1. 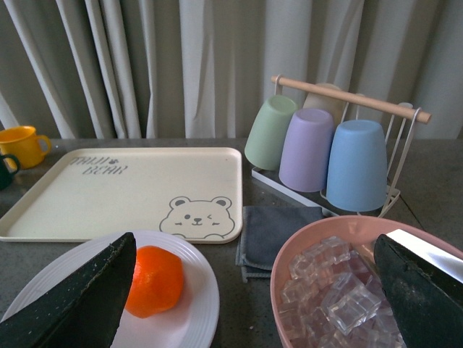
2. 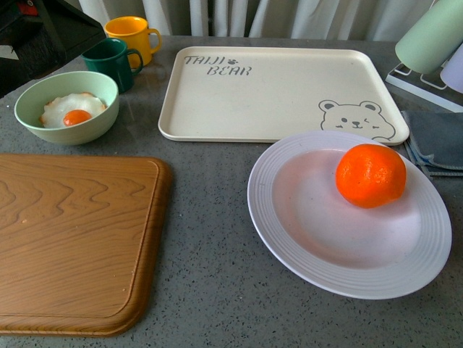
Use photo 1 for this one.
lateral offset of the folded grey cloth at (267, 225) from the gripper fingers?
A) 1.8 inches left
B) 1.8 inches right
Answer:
B)
